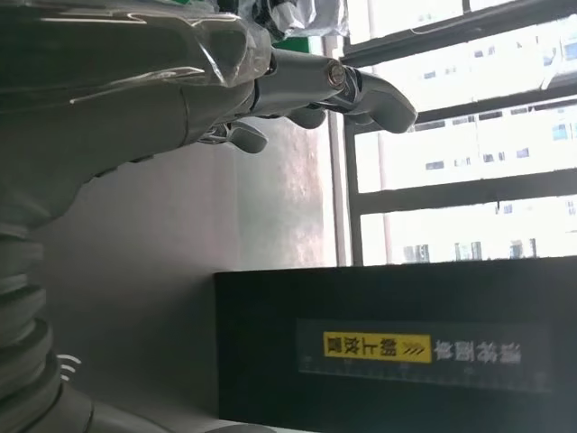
Checking: how far is the point at (550, 415) from my camera right now in cm?

23.5 cm

Figure out the depth difference between the point at (237, 335) and the closer point at (511, 308)
Give it in cm.

10.8 cm

I want to know how far the point at (530, 271) is from the point at (511, 308). Give it in cm.

2.7 cm

what is distance of the point at (565, 392) to the camera
Give it in cm.

23.1 cm

Does the point at (414, 407) sit beyond the 11 cm mark from the camera?

Yes

